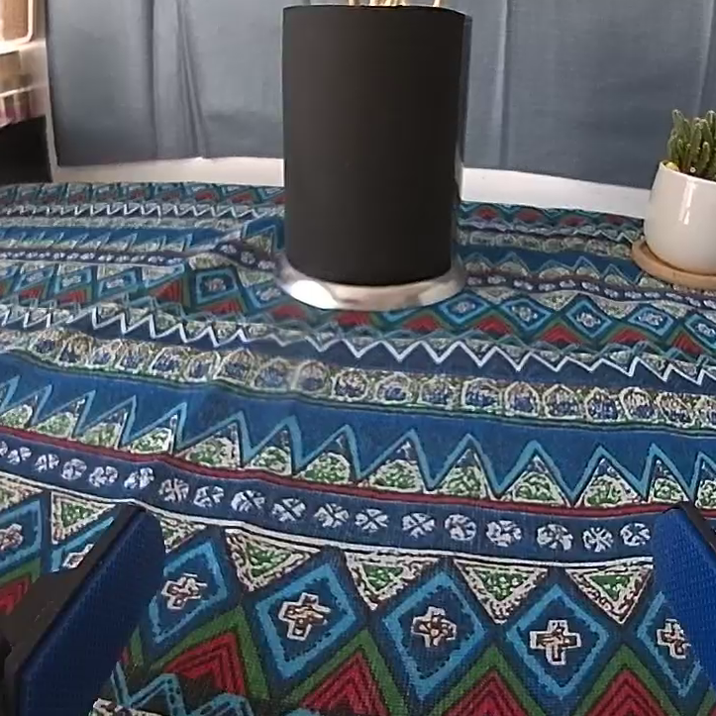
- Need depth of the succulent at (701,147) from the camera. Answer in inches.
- Approximately 14.5 inches
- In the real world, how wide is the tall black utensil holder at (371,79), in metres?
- Approximately 0.097 metres
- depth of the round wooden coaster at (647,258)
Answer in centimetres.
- Approximately 40.9 centimetres
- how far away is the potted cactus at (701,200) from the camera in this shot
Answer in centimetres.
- Approximately 36.5 centimetres
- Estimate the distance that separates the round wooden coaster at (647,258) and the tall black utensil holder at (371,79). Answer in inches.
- Approximately 9.4 inches
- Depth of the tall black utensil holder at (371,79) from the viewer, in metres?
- Approximately 0.284 metres
